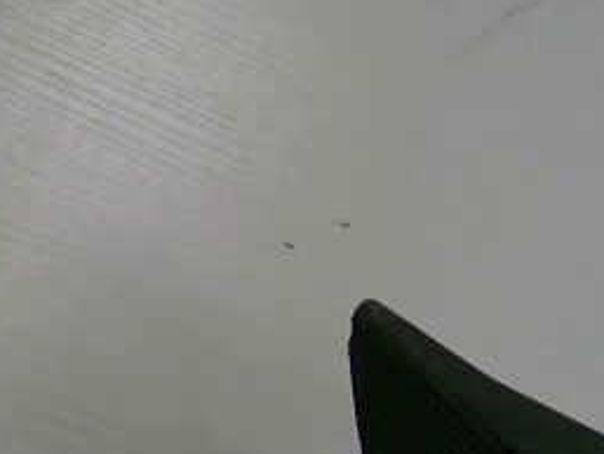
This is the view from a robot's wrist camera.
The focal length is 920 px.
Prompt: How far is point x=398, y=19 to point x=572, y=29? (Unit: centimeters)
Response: Somewhere around 6.9 cm.

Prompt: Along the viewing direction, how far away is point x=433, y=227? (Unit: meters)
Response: Close to 0.355 m.

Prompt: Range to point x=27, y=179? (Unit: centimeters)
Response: I'd estimate 32.4 cm.

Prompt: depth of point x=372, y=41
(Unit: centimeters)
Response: Roughly 35.6 cm from the viewpoint.

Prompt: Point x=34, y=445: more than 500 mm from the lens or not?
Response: No

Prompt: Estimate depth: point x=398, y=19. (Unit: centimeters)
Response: 35.9 cm from the camera.

